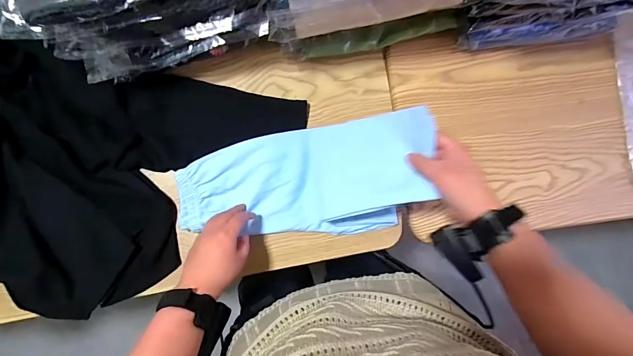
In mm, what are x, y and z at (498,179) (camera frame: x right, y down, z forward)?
(301, 3, 570)

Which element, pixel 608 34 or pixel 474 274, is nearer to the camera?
pixel 474 274

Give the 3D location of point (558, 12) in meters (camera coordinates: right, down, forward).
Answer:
(0.358, -0.244, 0.509)

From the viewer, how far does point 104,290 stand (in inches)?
21.19

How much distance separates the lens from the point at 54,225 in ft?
1.780

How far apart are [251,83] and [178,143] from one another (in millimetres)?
156

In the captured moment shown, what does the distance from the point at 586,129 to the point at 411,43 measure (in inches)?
12.89

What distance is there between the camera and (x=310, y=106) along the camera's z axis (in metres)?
0.570

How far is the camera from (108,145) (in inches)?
21.45

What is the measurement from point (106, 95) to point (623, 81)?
859 mm

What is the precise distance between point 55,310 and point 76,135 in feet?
0.879

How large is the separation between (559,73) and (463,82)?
16.6 cm

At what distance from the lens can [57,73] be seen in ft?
1.735

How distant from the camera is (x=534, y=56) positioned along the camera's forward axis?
23.66 inches

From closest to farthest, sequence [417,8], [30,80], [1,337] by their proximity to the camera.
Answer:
1. [417,8]
2. [30,80]
3. [1,337]

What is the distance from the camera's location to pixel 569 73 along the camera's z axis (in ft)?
1.930

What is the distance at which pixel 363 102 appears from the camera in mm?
575

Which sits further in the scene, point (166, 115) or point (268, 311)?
point (166, 115)

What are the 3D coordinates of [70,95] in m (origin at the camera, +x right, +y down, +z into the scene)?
(-0.381, -0.129, 0.535)

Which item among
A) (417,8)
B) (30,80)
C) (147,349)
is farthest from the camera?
(30,80)

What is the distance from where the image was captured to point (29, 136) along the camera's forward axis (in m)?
0.547

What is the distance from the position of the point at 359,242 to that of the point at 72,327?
144.6 cm

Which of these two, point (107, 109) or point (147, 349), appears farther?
point (107, 109)
